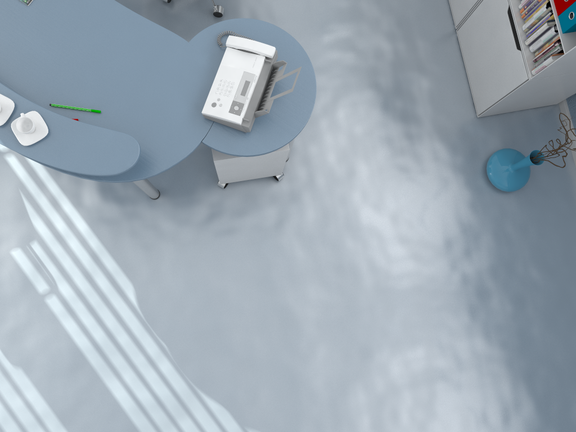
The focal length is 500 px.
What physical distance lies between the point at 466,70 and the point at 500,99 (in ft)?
1.32

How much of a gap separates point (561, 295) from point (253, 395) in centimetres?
187

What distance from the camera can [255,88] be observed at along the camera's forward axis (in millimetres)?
2079

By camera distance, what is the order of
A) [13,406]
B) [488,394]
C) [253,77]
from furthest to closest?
[488,394], [13,406], [253,77]

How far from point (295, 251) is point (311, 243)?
10 centimetres

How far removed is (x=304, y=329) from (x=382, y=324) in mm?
446

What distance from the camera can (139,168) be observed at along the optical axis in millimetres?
2071

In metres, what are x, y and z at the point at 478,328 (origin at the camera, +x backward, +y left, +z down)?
(-2.86, -1.09, 0.64)

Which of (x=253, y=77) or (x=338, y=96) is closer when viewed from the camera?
(x=253, y=77)

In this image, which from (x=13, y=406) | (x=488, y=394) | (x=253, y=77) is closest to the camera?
(x=253, y=77)

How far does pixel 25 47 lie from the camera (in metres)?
2.10

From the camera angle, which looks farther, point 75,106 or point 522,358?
point 522,358

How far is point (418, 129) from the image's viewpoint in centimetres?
299

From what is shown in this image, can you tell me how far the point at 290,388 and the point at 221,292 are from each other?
25.5 inches

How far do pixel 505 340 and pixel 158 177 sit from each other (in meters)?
2.19

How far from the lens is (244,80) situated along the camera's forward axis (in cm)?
207

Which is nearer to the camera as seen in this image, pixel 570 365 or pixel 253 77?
pixel 253 77

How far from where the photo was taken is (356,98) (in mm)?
2991

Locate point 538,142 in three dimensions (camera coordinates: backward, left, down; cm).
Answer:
(-305, -153, -45)

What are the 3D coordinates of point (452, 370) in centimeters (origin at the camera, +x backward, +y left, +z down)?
(-282, -93, 87)

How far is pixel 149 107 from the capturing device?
2109 mm

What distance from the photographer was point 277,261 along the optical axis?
2.82m

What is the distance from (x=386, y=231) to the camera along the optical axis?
2.90 meters
